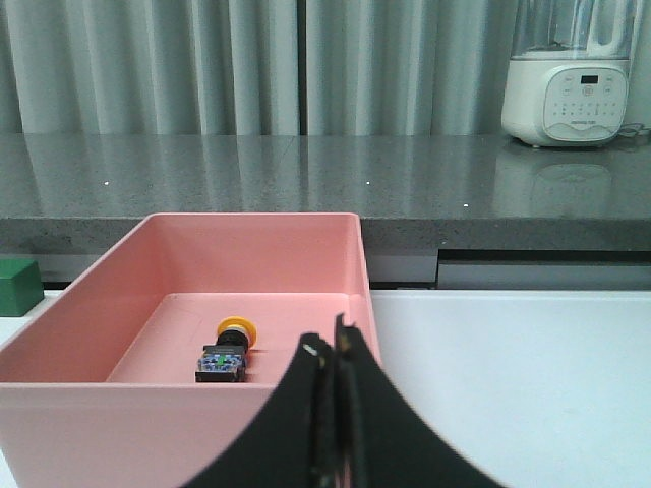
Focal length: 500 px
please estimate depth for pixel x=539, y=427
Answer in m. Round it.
0.39m
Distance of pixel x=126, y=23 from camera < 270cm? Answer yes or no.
Yes
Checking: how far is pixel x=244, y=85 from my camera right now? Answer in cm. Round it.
116cm
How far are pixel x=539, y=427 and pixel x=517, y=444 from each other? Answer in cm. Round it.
3cm
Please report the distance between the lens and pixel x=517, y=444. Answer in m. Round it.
0.38m
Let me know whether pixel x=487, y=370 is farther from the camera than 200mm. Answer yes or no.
Yes
